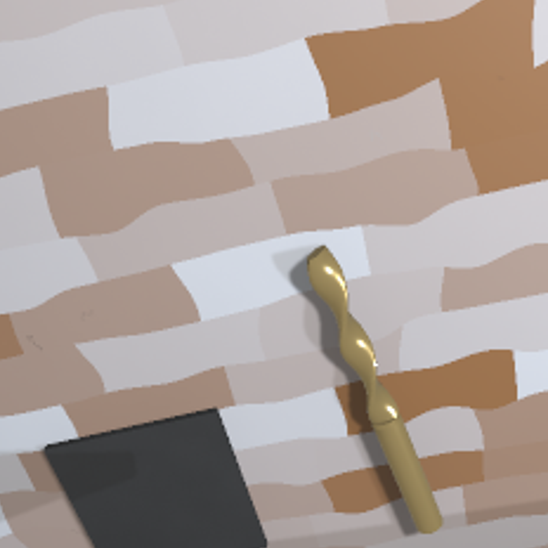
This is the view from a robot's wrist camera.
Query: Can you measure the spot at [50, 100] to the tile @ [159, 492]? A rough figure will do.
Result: 128 mm
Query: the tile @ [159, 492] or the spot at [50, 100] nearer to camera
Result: the spot at [50, 100]
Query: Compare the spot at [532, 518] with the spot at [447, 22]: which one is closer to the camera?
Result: the spot at [447, 22]
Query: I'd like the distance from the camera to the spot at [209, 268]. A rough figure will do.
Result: 204 mm
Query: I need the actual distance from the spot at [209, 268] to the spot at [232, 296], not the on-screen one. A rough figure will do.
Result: 11 mm
